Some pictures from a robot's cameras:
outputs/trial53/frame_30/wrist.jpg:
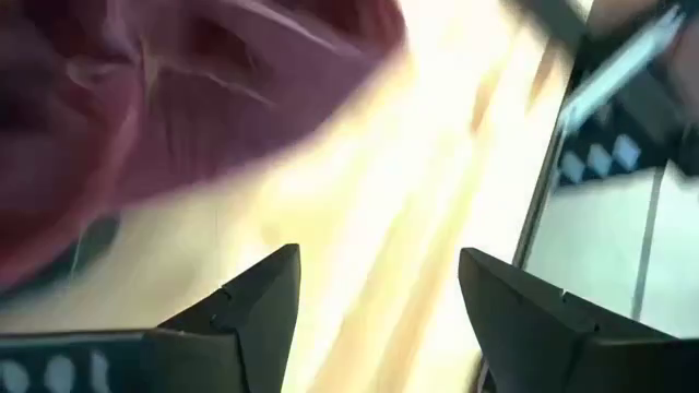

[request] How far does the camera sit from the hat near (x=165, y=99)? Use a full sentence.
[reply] Measured from the camera, the hat near (x=165, y=99) is 9.1 inches away.
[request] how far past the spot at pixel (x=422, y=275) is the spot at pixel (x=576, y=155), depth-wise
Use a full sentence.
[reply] Along the optical axis, the spot at pixel (x=576, y=155) is offset behind the spot at pixel (x=422, y=275) by 11.5 inches.
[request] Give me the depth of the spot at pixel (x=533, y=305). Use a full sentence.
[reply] Seen from the camera, the spot at pixel (x=533, y=305) lies at a depth of 2.8 inches.
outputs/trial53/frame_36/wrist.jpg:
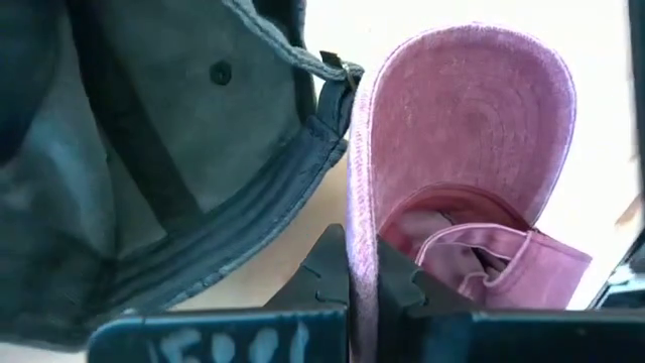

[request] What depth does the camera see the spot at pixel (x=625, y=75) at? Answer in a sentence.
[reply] The distance from the camera to the spot at pixel (x=625, y=75) comes out to 12.8 inches.
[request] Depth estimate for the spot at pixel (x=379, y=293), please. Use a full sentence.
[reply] The spot at pixel (x=379, y=293) lies at roughly 2.9 inches from the camera.
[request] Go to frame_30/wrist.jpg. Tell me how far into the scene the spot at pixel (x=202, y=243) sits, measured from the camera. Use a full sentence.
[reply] Measured from the camera, the spot at pixel (x=202, y=243) is 9.2 inches away.
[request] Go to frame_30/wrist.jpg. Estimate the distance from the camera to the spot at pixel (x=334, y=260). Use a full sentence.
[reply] The distance between the lens and the spot at pixel (x=334, y=260) is 10.8 inches.
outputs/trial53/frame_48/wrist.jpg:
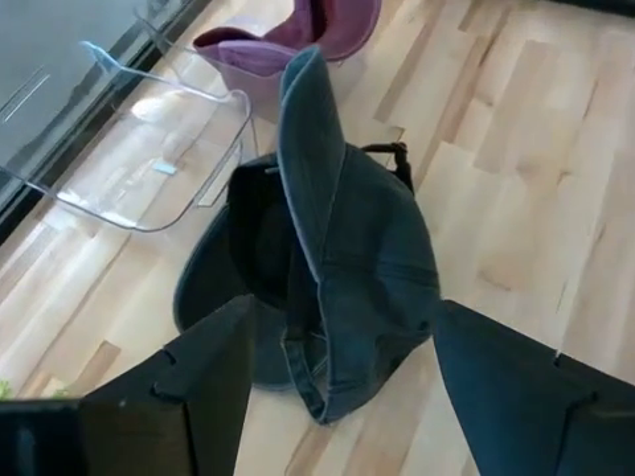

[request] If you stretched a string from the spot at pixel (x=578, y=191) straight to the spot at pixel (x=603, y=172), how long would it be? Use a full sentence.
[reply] Measured point to point, the spot at pixel (x=578, y=191) and the spot at pixel (x=603, y=172) are 1.5 inches apart.
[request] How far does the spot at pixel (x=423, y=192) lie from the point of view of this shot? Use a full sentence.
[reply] The spot at pixel (x=423, y=192) appears at a camera distance of 18.5 inches.
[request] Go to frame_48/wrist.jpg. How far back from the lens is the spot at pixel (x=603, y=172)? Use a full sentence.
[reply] The spot at pixel (x=603, y=172) has a depth from the camera of 18.2 inches.
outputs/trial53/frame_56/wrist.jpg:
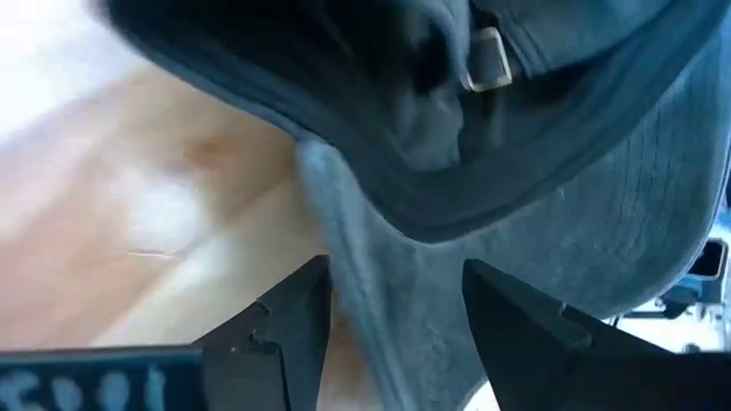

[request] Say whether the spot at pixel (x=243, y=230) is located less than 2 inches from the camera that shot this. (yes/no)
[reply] no
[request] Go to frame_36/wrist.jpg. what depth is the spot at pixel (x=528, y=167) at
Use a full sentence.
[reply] The spot at pixel (x=528, y=167) is at a depth of 6.1 inches.
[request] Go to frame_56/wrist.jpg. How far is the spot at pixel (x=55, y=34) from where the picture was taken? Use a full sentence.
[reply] The spot at pixel (x=55, y=34) is at a depth of 2.9 inches.
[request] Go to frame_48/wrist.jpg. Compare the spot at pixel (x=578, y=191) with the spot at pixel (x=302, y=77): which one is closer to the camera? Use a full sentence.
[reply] Of the spot at pixel (x=302, y=77) and the spot at pixel (x=578, y=191), the one nearer the lens is the spot at pixel (x=302, y=77).
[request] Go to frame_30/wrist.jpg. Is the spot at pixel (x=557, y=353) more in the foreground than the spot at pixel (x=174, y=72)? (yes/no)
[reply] yes
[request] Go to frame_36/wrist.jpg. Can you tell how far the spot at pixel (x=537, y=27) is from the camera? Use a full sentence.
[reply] In camera coordinates, the spot at pixel (x=537, y=27) has a depth of 9.5 inches.
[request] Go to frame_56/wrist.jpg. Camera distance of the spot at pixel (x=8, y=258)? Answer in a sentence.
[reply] The distance from the camera to the spot at pixel (x=8, y=258) comes out to 2.8 inches.
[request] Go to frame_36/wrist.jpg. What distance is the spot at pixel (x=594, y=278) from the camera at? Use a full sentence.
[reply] The z-distance from the camera to the spot at pixel (x=594, y=278) is 13.3 inches.
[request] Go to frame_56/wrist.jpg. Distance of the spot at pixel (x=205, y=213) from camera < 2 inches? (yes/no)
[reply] no
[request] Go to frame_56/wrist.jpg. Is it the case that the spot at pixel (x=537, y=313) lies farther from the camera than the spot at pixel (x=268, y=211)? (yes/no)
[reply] no
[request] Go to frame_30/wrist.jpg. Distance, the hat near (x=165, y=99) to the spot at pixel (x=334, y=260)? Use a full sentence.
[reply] The estimated distance from the spot at pixel (x=334, y=260) to the hat near (x=165, y=99) is 6.4 inches.
